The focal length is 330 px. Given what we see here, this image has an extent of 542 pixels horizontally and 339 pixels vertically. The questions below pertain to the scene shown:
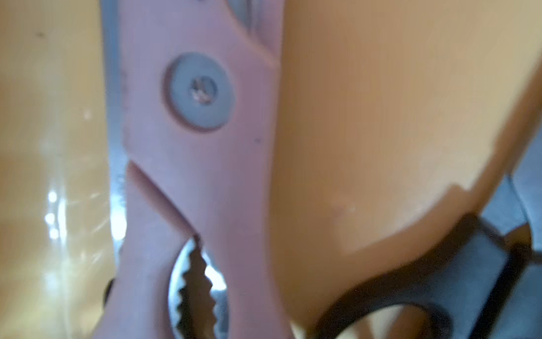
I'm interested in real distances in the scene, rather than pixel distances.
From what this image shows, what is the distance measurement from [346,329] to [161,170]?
0.060 meters

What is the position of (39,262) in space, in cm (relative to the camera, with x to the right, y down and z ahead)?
(-5.7, 2.2, 9.3)

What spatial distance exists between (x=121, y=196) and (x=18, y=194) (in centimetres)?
2.1

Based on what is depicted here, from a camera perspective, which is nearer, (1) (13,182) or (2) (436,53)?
(2) (436,53)

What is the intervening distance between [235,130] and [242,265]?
27 millimetres

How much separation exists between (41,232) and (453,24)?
103 mm

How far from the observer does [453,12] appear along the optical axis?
0.058 meters

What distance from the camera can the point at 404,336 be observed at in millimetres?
85

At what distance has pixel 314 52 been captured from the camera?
0.065m

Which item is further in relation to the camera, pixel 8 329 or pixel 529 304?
pixel 8 329

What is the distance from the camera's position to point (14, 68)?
0.074 m

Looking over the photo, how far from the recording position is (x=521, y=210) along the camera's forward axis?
6.6 cm

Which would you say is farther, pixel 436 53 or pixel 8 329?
pixel 8 329

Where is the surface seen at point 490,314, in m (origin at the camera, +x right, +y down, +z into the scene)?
(0.055, 0.034, 0.074)

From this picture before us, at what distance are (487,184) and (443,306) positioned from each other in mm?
30

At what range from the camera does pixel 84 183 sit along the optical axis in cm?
8.6

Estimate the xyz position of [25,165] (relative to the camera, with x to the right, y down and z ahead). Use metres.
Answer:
(-0.053, -0.001, 0.082)

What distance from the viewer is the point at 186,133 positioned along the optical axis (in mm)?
66

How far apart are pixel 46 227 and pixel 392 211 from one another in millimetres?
84

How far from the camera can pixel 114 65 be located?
0.241 ft

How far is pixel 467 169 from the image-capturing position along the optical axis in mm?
67
